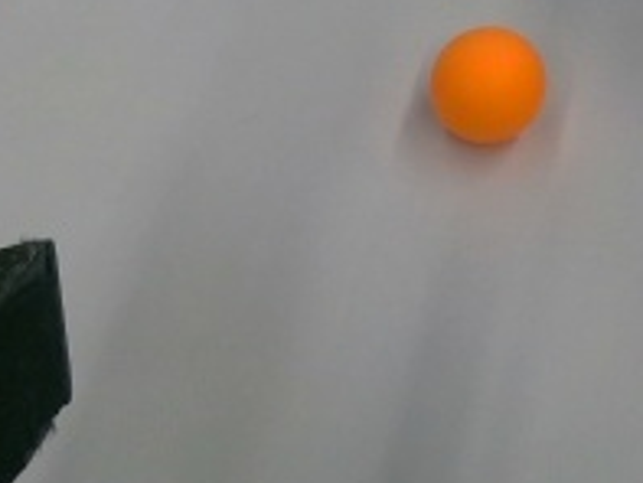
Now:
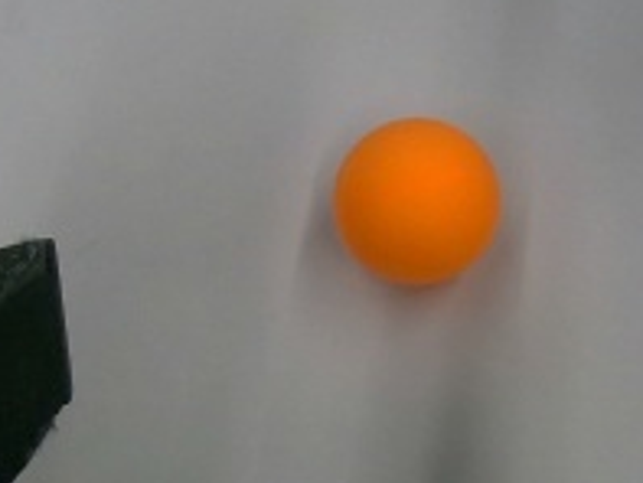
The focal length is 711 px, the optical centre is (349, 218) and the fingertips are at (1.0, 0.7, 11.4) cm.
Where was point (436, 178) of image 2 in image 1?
[500, 65]
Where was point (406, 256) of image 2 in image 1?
[477, 118]
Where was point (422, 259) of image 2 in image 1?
[490, 120]
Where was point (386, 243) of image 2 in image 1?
[464, 108]
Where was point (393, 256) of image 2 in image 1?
[468, 118]
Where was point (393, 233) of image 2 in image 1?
[469, 101]
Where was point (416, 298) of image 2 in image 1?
[482, 158]
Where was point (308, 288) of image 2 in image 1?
[403, 153]
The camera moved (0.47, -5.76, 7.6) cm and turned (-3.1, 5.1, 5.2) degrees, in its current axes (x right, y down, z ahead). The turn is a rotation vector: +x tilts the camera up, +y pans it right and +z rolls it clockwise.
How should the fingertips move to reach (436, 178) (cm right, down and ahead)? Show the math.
Same point in image 1: (500, 65)
Lens distortion: small
With the camera's turn undone = (500, 65) rotated by (3.1, -5.1, -5.2) degrees = (420, 16)
Shift in y = 16 - 178 = -162 px
Pixels from centre = 16 - 218 = -202 px
Depth = (focal length * move down - pixels from centre * move ahead) / shift = (711 * (-5.76) - (-202) * 7.6) / (-162) = (-4095.36 - (-1535.2)) / (-162) = -2560.16 / (-162) = 15.8 cm
Right of the camera = (x - centre x) * depth / focal length = (436 - 349) * 15.8 / 711 = 1.9 cm
Down from the camera = (y - centre y) * depth / focal length = (178 - 218) * 15.8 / 711 = -0.9 cm
From the fingertips = (right, down, depth) - fingertips = (1.9, -0.9, 15.8) - (1.0, 0.7, 11.4) = (0.9, -1.6, 4.4) cm
If I closed now, would that point be between the fingertips? no
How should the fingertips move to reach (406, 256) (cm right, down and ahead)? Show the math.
Same point in image 1: (477, 118)
Lens distortion: small
With the camera's turn undone = (477, 118) rotated by (3.1, -5.1, -5.2) degrees = (402, 71)
Shift in y = 71 - 256 = -185 px
Pixels from centre = 71 - 218 = -147 px
Depth = (focal length * move down - pixels from centre * move ahead) / shift = (711 * (-5.76) - (-147) * 7.6) / (-185) = (-4095.36 - (-1117.2)) / (-185) = -2978.16 / (-185) = 16.1 cm
Right of the camera = (x - centre x) * depth / focal length = (406 - 349) * 16.1 / 711 = 1.3 cm
Down from the camera = (y - centre y) * depth / focal length = (256 - 218) * 16.1 / 711 = 0.9 cm
From the fingertips = (right, down, depth) - fingertips = (1.3, 0.9, 16.1) - (1.0, 0.7, 11.4) = (0.3, 0.2, 4.7) cm
If I closed now, would that point be between the fingertips? no
